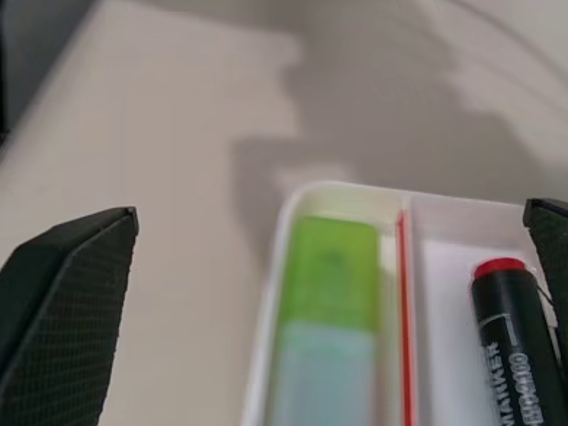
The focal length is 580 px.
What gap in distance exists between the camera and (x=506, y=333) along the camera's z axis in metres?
0.15

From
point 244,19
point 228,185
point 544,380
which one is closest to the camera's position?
point 544,380

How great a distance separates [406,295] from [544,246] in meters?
0.07

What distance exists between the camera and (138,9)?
0.25m

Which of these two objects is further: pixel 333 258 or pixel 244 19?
pixel 244 19

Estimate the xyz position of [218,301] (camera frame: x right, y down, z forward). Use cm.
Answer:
(-1.8, 2.4, 16.0)

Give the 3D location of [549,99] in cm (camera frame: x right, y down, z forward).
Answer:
(10.2, -4.4, 21.8)

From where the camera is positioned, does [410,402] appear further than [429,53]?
No

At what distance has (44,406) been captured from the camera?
66 mm

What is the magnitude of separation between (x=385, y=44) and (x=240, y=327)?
14.3 centimetres

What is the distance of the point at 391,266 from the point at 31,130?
13.4 centimetres

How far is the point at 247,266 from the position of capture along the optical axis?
0.551 ft

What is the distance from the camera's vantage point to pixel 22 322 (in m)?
0.06

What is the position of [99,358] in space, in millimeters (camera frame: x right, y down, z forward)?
(-26, 21, 84)

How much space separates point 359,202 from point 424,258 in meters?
0.03

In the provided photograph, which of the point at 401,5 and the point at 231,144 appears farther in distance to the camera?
the point at 401,5

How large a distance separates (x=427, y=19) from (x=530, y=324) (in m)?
0.15

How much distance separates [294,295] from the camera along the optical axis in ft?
0.52

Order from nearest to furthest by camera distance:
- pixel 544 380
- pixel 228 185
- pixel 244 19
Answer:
1. pixel 544 380
2. pixel 228 185
3. pixel 244 19

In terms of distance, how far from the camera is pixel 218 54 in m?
0.23

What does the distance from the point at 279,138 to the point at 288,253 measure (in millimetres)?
52

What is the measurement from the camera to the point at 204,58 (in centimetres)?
23.0

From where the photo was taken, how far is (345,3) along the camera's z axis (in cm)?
25.6
